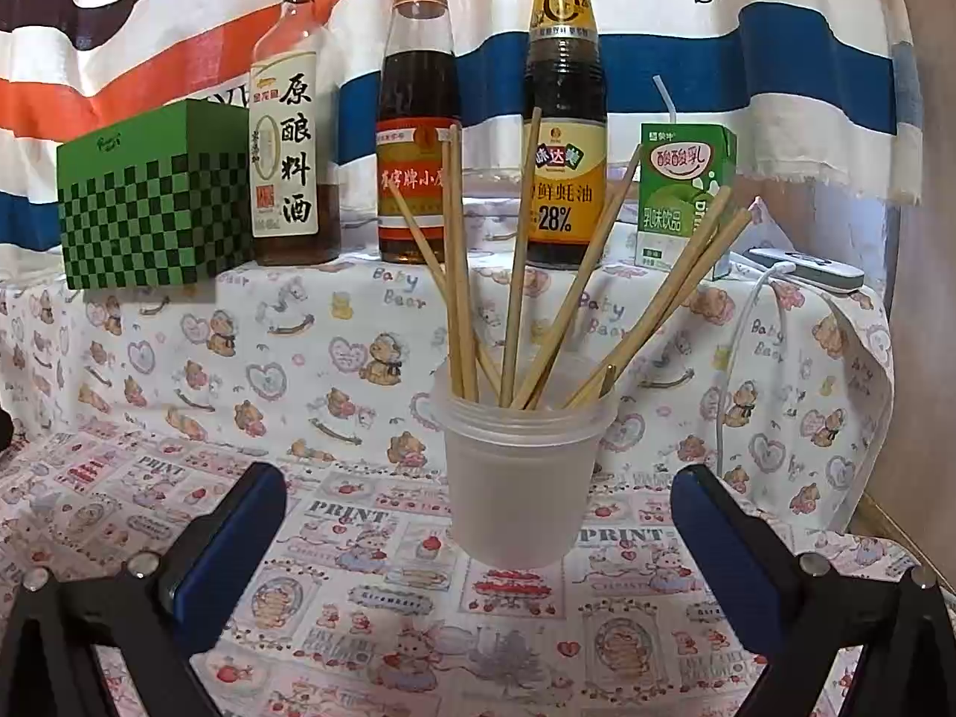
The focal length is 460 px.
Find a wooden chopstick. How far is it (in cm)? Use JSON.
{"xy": [534, 125], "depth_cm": 25.5}
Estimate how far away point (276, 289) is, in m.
0.291
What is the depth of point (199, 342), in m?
0.307
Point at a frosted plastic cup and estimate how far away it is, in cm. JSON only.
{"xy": [518, 471], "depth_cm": 20.0}
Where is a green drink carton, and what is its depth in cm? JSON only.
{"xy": [687, 162], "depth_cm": 27.0}
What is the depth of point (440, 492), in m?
0.296
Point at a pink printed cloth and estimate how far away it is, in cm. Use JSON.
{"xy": [377, 663], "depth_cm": 16.1}
